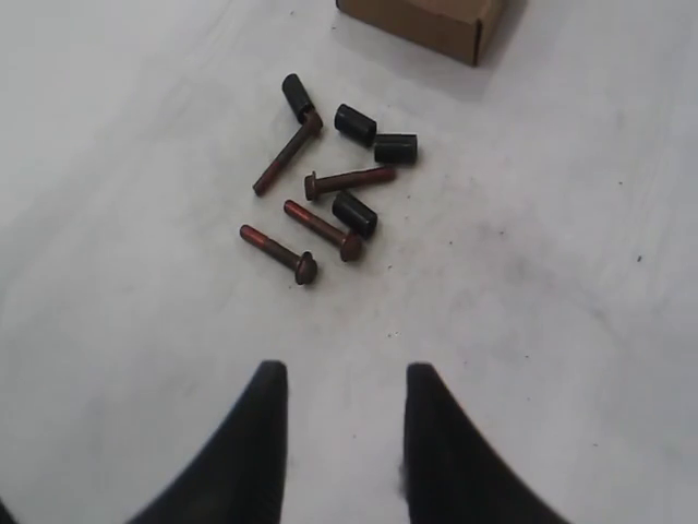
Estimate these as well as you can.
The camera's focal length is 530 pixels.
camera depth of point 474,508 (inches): 3
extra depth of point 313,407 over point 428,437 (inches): 10
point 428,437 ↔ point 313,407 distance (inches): 11
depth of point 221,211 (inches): 17
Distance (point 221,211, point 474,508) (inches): 15
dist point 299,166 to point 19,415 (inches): 11
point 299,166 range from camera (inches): 17
